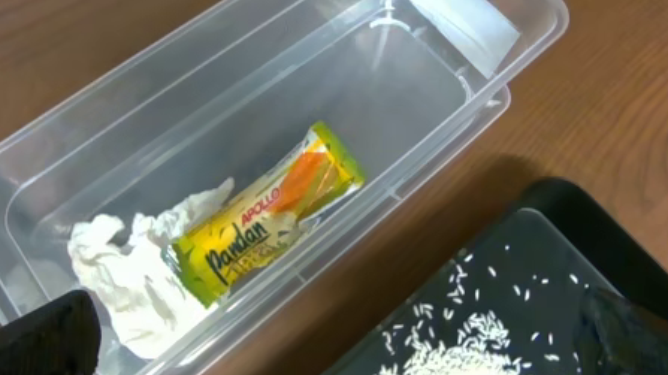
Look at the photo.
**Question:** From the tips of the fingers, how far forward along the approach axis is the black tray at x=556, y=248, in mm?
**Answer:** 194 mm

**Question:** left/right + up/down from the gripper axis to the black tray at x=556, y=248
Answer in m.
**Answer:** right 0.150 m, down 0.117 m

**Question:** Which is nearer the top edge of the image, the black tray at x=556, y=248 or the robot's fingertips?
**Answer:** the black tray at x=556, y=248

